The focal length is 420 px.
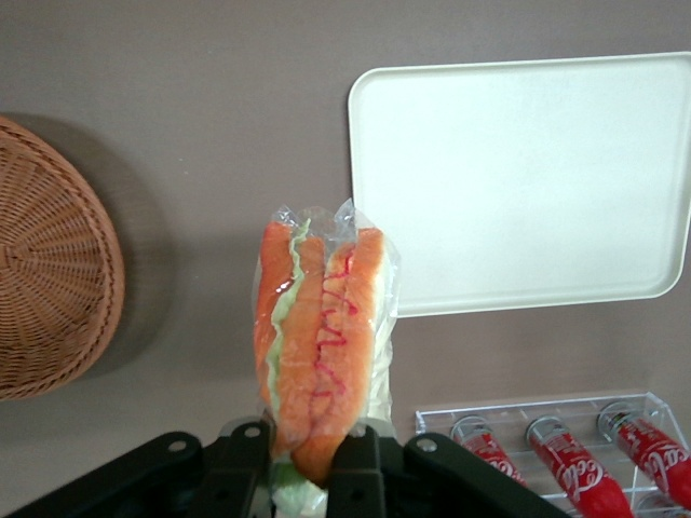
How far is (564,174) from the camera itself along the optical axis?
459mm

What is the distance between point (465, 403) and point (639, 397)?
22.8cm

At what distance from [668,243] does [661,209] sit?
1.68 inches

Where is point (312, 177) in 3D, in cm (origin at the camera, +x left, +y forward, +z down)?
(3.8, 44.7, -9.3)

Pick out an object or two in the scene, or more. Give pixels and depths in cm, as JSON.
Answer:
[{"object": "tray", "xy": [518, 182], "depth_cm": 45.9}, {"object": "sandwich", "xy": [321, 335], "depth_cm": 12.7}, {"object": "basket", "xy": [55, 259], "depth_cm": 43.7}]

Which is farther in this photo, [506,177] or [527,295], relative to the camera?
[527,295]

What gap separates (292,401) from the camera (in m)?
0.113

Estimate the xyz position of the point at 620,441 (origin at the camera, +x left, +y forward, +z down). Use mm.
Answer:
(-330, 504, 215)

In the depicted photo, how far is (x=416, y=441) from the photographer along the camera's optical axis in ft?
0.362

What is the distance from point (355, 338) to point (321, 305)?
0.057 feet

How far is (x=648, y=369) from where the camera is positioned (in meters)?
0.528

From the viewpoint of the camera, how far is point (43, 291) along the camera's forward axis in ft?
1.465

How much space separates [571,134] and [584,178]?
51 mm

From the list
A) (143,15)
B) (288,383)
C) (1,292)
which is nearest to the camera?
(288,383)

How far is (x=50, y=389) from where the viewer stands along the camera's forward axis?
17.10 inches

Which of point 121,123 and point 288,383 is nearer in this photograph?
point 288,383

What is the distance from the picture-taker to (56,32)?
1.314ft

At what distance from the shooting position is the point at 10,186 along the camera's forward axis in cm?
41.5
